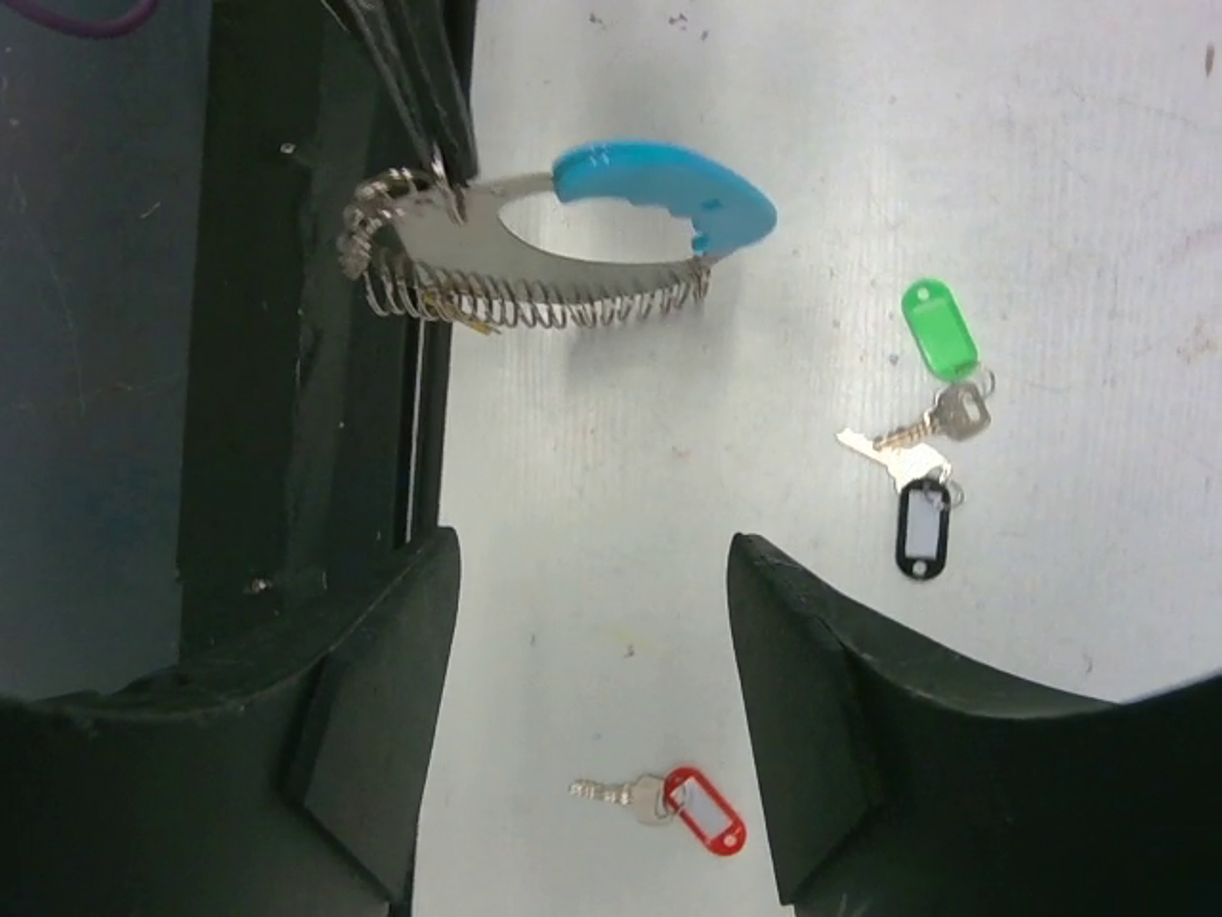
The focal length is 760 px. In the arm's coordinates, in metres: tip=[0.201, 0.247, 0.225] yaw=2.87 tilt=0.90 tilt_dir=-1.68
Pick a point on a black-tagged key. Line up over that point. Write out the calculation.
Black-tagged key: pixel (923, 535)
Going straight down, the gripper lands at: (687, 499)
Offset right in the image ≈ 0.110 m
Offset up in the image ≈ -0.015 m
Image right, in the arm's axes = (cos(yaw), sin(yaw)) = (cos(2.87), sin(2.87)) = (-0.963, 0.268)
Image up, in the arm's axes = (-sin(yaw), cos(yaw)) = (-0.268, -0.963)
Move = offset right × image right + offset up × image up = 0.110 × (-0.963, 0.268) + (-0.015) × (-0.268, -0.963) = (-0.102, 0.044) m
New position = tip + move = (0.201, 0.247) + (-0.102, 0.044) = (0.099, 0.291) m
Distance to move = √((-0.102)² + 0.044²) = 0.111 m
Lined up before the move (within 0.02 m)? 0.111 ≥ 0.02, so no
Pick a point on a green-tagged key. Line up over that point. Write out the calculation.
Green-tagged key: pixel (930, 310)
Going straight down, the gripper lands at: (687, 499)
Offset right in the image ≈ 0.113 m
Offset up in the image ≈ 0.090 m
Image right, in the arm's axes = (cos(yaw), sin(yaw)) = (cos(2.87), sin(2.87)) = (-0.963, 0.268)
Image up, in the arm's axes = (-sin(yaw), cos(yaw)) = (-0.268, -0.963)
Move = offset right × image right + offset up × image up = 0.113 × (-0.963, 0.268) + 0.090 × (-0.268, -0.963) = (-0.133, -0.056) m
New position = tip + move = (0.201, 0.247) + (-0.133, -0.056) = (0.068, 0.191) m
Distance to move = √((-0.133)² + (-0.056)²) = 0.144 m
Lined up before the move (within 0.02 m)? 0.144 ≥ 0.02, so no
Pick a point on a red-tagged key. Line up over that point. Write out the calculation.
Red-tagged key: pixel (694, 797)
Going straight down, the gripper lands at: (687, 499)
Offset right in the image ≈ 0.004 m
Offset up in the image ≈ -0.146 m
Image right, in the arm's axes = (cos(yaw), sin(yaw)) = (cos(2.87), sin(2.87)) = (-0.963, 0.268)
Image up, in the arm's axes = (-sin(yaw), cos(yaw)) = (-0.268, -0.963)
Move = offset right × image right + offset up × image up = 0.004 × (-0.963, 0.268) + (-0.146) × (-0.268, -0.963) = (0.035, 0.142) m
New position = tip + move = (0.201, 0.247) + (0.035, 0.142) = (0.236, 0.389) m
Distance to move = √(0.035² + 0.142²) = 0.146 m
Lined up before the move (within 0.02 m)? 0.146 ≥ 0.02, so no
